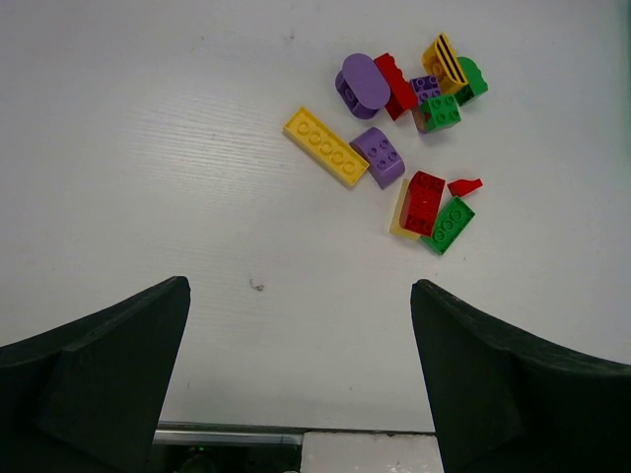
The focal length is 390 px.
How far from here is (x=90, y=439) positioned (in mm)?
84

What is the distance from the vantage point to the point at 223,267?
38.7 centimetres

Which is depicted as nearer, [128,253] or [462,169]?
[128,253]

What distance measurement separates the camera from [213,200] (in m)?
0.390

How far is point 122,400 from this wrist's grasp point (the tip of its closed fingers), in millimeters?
71

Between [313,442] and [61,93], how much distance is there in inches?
16.83

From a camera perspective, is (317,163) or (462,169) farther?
(462,169)

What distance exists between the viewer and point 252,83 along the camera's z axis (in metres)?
0.405

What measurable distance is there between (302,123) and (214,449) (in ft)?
1.104

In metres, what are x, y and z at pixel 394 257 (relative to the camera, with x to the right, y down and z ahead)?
(0.090, 0.017, 0.419)

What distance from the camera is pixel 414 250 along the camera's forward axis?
1.390 feet

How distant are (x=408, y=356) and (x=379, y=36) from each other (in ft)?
1.173

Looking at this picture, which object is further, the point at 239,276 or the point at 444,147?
the point at 444,147

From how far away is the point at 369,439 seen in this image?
0.400 m

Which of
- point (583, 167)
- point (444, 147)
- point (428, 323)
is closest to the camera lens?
point (428, 323)

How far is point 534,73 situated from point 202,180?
1.371 ft

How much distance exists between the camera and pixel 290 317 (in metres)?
0.395

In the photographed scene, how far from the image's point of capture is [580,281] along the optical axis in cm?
45.8

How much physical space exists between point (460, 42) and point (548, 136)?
15.6 cm

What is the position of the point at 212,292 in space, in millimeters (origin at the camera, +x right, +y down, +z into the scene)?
(-99, 50, 384)

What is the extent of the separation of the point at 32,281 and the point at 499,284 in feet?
1.588

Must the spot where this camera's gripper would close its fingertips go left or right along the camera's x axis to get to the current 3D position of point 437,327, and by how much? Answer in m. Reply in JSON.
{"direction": "right", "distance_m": 0.044}

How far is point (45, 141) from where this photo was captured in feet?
1.202

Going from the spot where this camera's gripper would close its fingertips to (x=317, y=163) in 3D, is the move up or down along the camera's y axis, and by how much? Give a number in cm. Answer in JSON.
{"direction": "up", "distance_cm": 10.1}

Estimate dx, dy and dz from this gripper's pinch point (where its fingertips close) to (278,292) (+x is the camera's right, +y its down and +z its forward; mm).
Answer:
(-29, 34, 246)

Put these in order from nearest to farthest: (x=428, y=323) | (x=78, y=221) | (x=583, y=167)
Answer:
1. (x=428, y=323)
2. (x=78, y=221)
3. (x=583, y=167)

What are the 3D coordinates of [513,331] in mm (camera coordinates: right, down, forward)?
(49, 22, 92)
